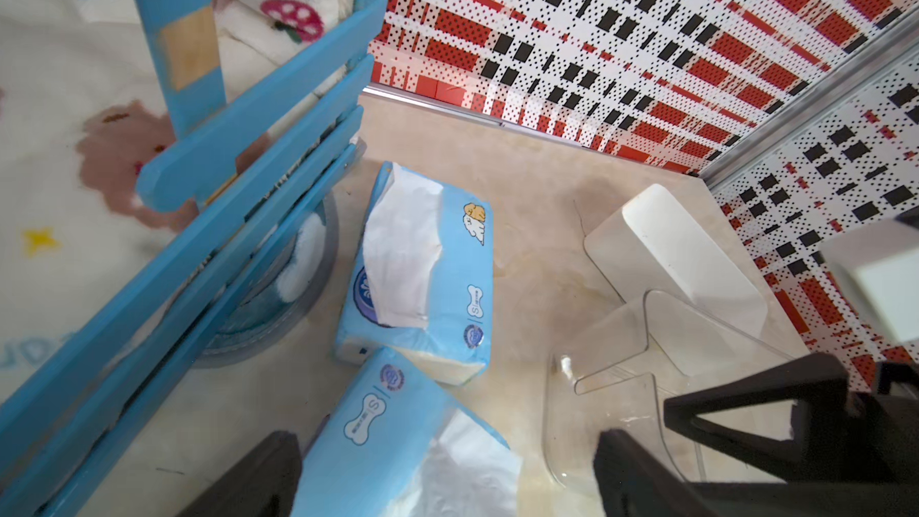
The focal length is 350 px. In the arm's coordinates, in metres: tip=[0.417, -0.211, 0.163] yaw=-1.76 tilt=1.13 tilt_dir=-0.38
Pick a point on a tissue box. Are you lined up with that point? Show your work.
Tissue box: at (447, 350)
Spot straight below the gripper: (370, 481)
Offset right in the picture ≈ 0.040 m
Offset up in the picture ≈ 0.067 m
Picture right, in the arm's axes = (cos(yaw), sin(yaw)) = (cos(-1.76), sin(-1.76)) = (-0.188, -0.982)
Picture up, in the arm's axes = (-sin(yaw), cos(yaw)) = (0.982, -0.188)
Move = offset right · picture right + offset up · picture up = 0.040 · (-0.188, -0.982) + 0.067 · (0.982, -0.188) = (0.058, -0.052) m
New position = tip + move = (0.417, -0.211) + (0.058, -0.052) = (0.475, -0.263) m
Length of the move = √(0.058² + (-0.052)²) = 0.078 m
Lined up (within 0.02 m)? 0.078 ≥ 0.02, so no
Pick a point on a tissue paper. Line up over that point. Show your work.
Tissue paper: at (403, 247)
Spot straight below the gripper: (370, 481)
Offset right in the picture ≈ 0.005 m
Offset up in the picture ≈ 0.127 m
Picture right, in the arm's axes = (cos(yaw), sin(yaw)) = (cos(-1.76), sin(-1.76)) = (-0.188, -0.982)
Picture up, in the arm's axes = (-sin(yaw), cos(yaw)) = (0.982, -0.188)
Move = offset right · picture right + offset up · picture up = 0.005 · (-0.188, -0.982) + 0.127 · (0.982, -0.188) = (0.124, -0.029) m
New position = tip + move = (0.417, -0.211) + (0.124, -0.029) = (0.541, -0.240) m
Length of the move = √(0.124² + (-0.029)²) = 0.127 m
Lined up to begin with (within 0.02 m)? 0.127 ≥ 0.02, so no
